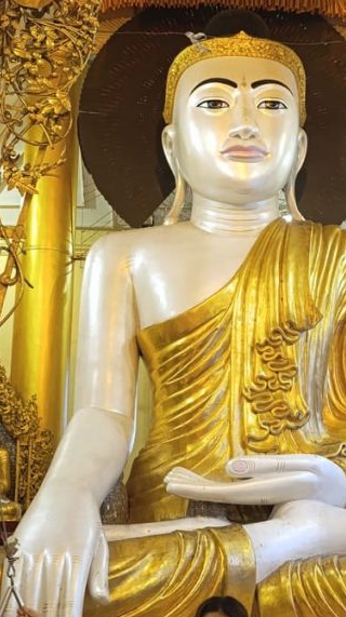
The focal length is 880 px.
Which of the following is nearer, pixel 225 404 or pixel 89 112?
pixel 225 404

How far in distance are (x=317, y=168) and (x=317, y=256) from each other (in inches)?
47.8

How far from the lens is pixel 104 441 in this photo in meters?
3.66

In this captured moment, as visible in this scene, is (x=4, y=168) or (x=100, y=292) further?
(x=100, y=292)

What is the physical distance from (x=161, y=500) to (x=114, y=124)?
2.55m

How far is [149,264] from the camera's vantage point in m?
4.54

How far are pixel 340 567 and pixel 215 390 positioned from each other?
147 centimetres

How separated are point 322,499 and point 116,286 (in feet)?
5.25

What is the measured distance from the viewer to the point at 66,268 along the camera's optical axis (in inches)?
256

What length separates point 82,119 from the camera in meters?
5.45

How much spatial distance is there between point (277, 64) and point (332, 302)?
1.43 m

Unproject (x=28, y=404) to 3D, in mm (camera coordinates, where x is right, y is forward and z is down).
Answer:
(-893, 5481, 599)

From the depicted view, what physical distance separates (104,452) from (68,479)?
31cm

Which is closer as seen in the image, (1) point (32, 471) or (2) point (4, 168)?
(2) point (4, 168)

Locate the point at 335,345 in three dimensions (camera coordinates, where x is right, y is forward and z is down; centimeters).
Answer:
(82, 440, 19)

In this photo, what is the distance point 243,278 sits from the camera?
175 inches

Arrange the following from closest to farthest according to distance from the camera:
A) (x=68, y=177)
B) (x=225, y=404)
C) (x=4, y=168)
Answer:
(x=4, y=168) < (x=225, y=404) < (x=68, y=177)

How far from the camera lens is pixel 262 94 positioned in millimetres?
4778

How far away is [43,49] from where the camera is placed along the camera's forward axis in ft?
8.39

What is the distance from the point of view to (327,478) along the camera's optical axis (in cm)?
351

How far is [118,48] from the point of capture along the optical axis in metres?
5.79

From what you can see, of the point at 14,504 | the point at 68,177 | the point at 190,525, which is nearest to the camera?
the point at 190,525

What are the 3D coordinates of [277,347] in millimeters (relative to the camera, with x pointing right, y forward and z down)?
(508, 4261, 190)
